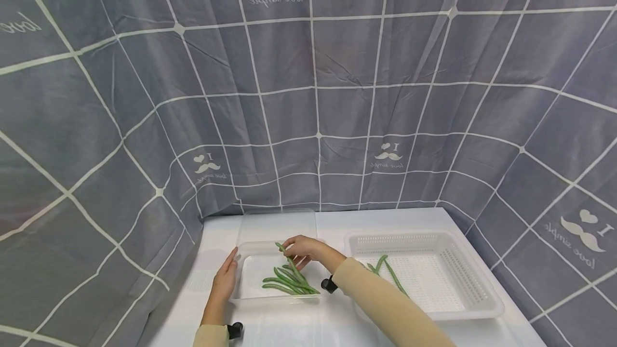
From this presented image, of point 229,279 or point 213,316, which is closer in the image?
point 213,316

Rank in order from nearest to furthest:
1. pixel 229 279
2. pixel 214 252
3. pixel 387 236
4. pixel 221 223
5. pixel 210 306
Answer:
pixel 210 306 < pixel 229 279 < pixel 387 236 < pixel 214 252 < pixel 221 223

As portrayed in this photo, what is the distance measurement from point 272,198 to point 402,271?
516 millimetres

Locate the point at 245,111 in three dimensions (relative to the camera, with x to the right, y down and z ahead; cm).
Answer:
(-18.6, -19.2, 63.8)

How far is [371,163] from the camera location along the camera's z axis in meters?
0.771

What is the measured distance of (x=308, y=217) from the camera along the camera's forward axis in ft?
2.931

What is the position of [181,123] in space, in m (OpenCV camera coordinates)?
(-0.362, -0.154, 0.635)

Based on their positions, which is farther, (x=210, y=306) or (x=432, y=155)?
(x=432, y=155)

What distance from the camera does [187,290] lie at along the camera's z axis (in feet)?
2.196

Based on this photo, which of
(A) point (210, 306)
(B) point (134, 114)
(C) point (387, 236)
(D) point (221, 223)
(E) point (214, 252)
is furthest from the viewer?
(D) point (221, 223)

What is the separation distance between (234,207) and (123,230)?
17.08 inches

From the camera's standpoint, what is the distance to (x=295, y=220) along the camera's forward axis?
881 mm

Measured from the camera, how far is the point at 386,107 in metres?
0.641

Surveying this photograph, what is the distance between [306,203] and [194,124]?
0.492 meters

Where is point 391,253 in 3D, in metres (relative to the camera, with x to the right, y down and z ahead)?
(0.262, 0.294, 0.750)

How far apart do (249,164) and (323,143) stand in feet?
0.819

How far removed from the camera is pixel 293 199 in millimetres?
886

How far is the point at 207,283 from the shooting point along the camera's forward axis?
2.255 ft

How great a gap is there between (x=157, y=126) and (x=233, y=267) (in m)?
0.456

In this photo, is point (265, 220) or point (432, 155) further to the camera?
point (265, 220)

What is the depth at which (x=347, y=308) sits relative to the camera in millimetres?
633

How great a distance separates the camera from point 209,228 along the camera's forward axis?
0.870m

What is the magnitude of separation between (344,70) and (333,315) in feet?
2.357
